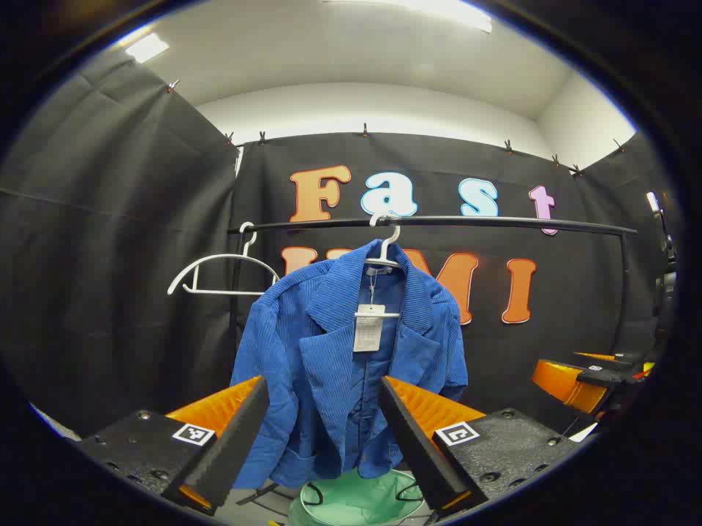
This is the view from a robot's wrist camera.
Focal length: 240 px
The estimated depth of the spot at column 249, row 173 from the camera is 99.1 centimetres.
The estimated depth of the paper tag at column 368, row 329 from the camera is 39.0 centimetres.
The estimated depth of the black rail at column 503, row 222 from the camera is 32.6 centimetres.
